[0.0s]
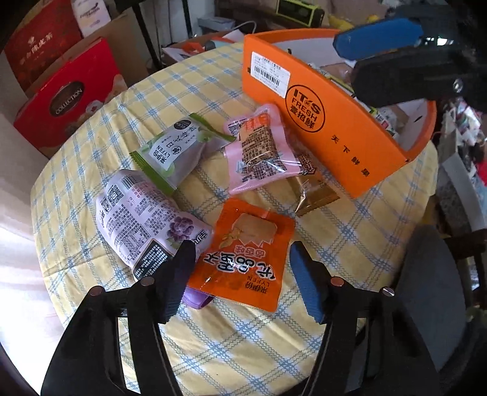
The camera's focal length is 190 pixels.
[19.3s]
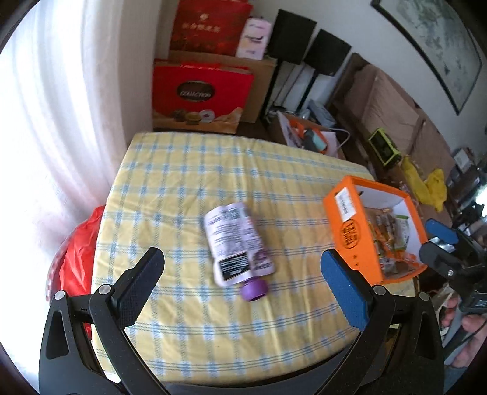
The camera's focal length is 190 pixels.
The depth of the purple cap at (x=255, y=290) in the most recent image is 184 millimeters.
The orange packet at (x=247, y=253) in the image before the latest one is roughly 54 millimeters across.
